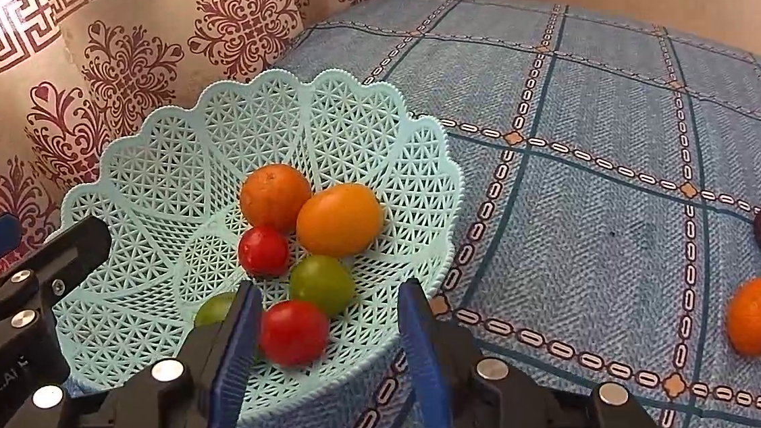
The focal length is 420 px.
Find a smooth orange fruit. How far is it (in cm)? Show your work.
Position in the image: (274, 192)
Opposite edges: (256, 226), (290, 166)
Size in the image = √((290 − 256)² + (226 − 166)²) = 69 px
True size ≈ 3.7 cm
Depth = focal length × true size / size in the image = 420 × 3.7 / 69 = 22.5 cm
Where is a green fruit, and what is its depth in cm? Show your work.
Position in the image: (319, 280)
Opposite edges: (292, 269), (352, 296)
Size in the image = √((352 − 292)² + (296 − 269)²) = 66 px
True size ≈ 2.9 cm
Depth = focal length × true size / size in the image = 420 × 2.9 / 66 = 18.5 cm
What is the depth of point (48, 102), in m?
0.23
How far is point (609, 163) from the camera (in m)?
0.22
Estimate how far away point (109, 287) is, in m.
0.20
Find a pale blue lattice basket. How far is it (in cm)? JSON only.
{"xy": [165, 194], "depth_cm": 25.6}
